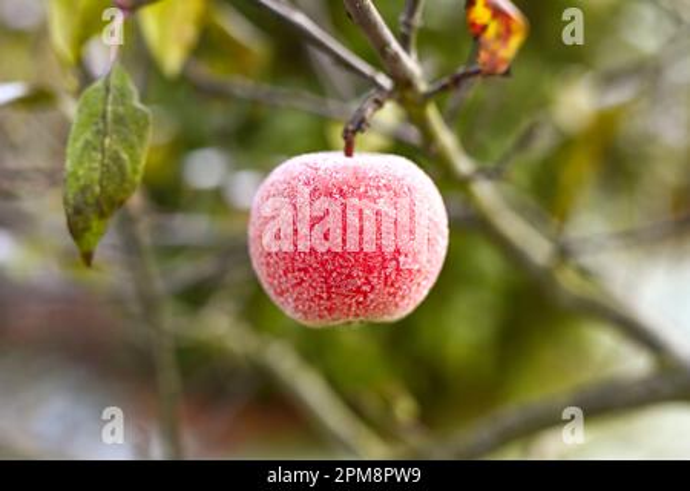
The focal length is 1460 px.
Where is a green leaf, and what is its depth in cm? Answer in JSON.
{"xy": [103, 157], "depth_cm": 47.0}
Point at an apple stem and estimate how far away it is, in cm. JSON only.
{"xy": [364, 117], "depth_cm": 45.7}
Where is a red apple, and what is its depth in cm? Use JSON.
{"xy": [347, 237], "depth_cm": 44.8}
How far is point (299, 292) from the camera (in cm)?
45.5
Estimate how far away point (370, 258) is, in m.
0.451
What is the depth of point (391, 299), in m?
0.459
